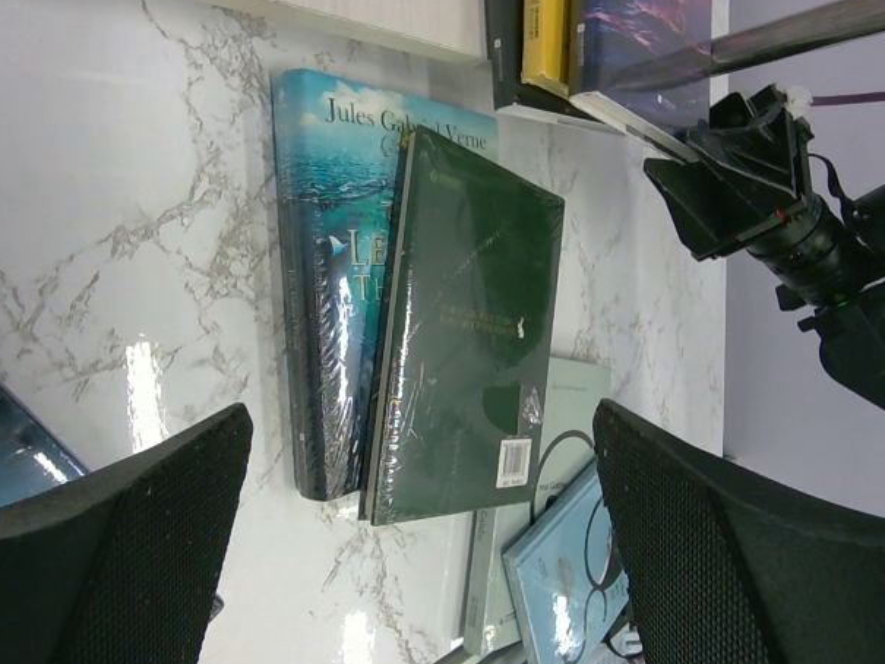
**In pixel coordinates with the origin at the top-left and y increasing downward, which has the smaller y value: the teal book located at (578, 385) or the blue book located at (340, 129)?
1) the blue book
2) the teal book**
1

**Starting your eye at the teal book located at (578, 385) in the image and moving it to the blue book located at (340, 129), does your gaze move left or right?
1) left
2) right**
1

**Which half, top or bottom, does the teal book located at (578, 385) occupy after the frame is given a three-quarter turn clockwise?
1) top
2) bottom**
1

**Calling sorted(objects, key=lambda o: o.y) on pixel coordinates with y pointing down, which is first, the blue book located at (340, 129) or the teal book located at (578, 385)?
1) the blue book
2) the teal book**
1

